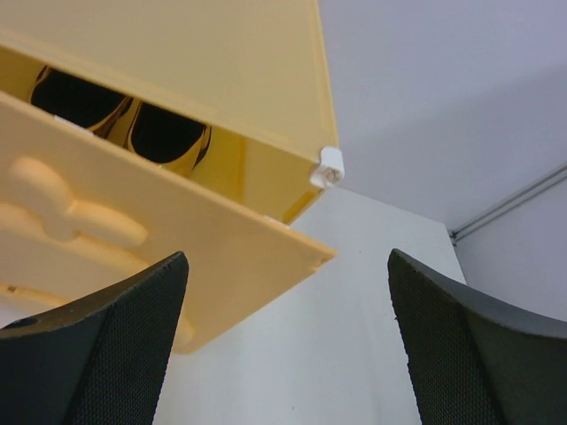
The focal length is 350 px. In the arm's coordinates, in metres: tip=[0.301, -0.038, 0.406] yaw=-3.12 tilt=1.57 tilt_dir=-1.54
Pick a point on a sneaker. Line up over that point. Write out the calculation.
Sneaker: pixel (85, 104)
Spot straight below the gripper: (129, 411)
Offset right in the image ≈ -0.137 m
Offset up in the image ≈ 0.195 m
Image right, in the arm's axes = (cos(yaw), sin(yaw)) = (cos(-3.12), sin(-3.12)) = (-1.000, -0.022)
Image up, in the arm's axes = (-sin(yaw), cos(yaw)) = (0.022, -1.000)
Move = offset right * image right + offset up * image up = -0.137 * (-1.000, -0.022) + 0.195 * (0.022, -1.000) = (0.141, -0.192) m
Target = tip + move = (0.301, -0.038) + (0.141, -0.192) = (0.442, -0.230) m
Length of the move = sqrt(0.141^2 + (-0.192)^2) = 0.238 m
Lined up before moving (within 0.02 m)? 0.238 >= 0.02, so no
